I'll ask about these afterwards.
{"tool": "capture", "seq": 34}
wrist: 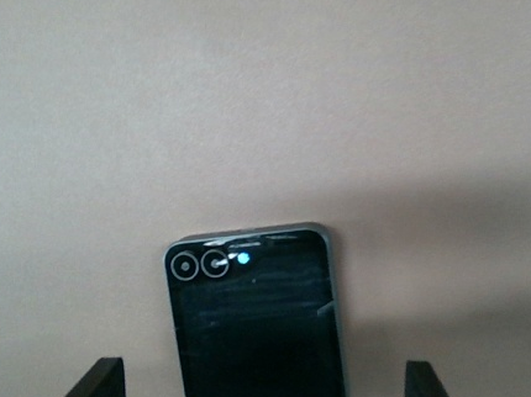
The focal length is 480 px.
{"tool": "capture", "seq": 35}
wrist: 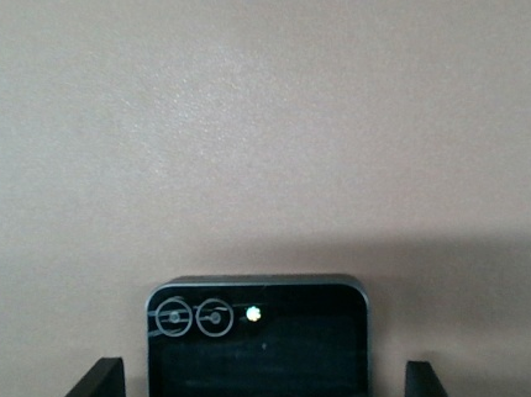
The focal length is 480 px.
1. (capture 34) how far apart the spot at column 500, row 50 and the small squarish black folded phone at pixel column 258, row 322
~6.1 inches.
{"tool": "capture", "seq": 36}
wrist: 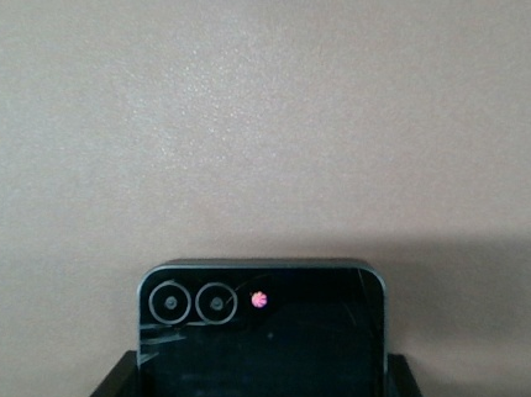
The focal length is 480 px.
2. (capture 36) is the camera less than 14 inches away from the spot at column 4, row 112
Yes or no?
Yes.
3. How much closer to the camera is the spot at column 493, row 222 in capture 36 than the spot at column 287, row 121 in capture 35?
0.9 inches.
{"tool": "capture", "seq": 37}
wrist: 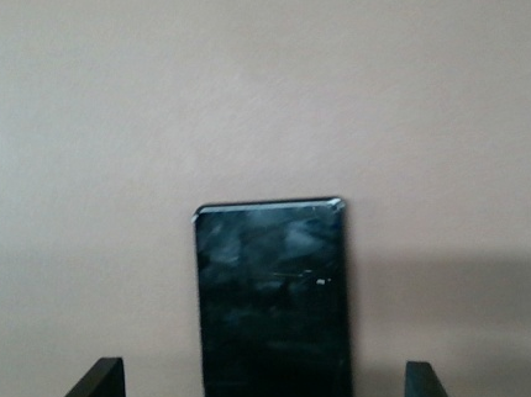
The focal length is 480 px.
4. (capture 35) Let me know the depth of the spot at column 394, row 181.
~6.3 inches.
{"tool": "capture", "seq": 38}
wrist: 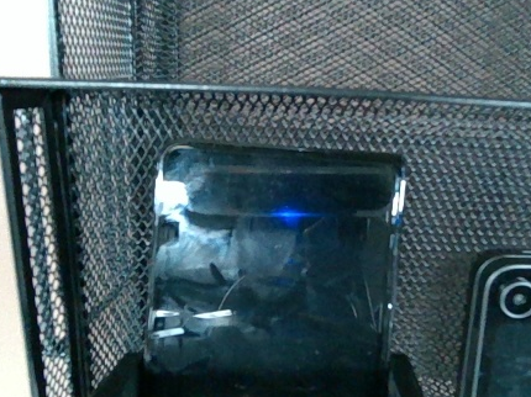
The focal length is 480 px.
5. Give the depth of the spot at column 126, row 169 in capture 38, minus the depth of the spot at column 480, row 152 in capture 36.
1.5 inches.
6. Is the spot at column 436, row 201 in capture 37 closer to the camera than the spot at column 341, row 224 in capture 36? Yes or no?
No.
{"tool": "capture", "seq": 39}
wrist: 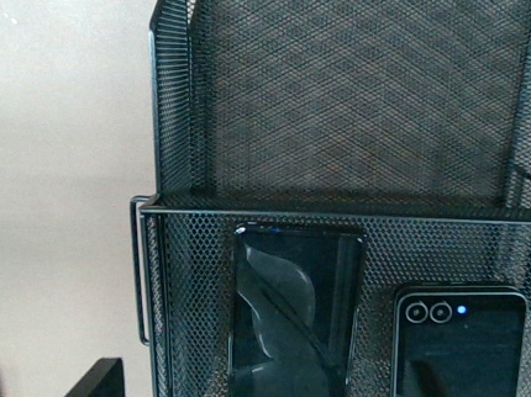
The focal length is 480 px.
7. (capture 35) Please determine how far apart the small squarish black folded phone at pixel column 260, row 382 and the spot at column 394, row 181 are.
~3.1 inches.
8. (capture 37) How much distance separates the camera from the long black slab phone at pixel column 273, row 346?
~8.9 inches.
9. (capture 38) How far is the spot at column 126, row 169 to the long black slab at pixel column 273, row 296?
~3.1 inches.
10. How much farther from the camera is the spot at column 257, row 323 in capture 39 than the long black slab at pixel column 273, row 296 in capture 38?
4.8 inches.
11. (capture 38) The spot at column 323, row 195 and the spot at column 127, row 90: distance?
~2.4 inches.
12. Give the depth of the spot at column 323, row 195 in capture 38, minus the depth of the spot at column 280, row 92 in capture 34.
-2.6 inches.
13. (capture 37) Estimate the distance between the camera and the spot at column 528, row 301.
~8.1 inches.
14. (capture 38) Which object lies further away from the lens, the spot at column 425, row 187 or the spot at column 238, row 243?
The spot at column 425, row 187.
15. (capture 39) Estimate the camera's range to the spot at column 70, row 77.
~14.7 inches.
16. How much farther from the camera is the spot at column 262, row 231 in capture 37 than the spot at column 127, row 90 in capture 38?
4.4 inches.
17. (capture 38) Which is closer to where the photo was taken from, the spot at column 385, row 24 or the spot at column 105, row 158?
The spot at column 105, row 158.
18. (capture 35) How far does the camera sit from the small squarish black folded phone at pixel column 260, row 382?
~6.1 inches.
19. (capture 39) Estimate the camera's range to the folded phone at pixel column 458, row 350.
~10.2 inches.
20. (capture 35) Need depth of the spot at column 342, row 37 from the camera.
~6.4 inches.
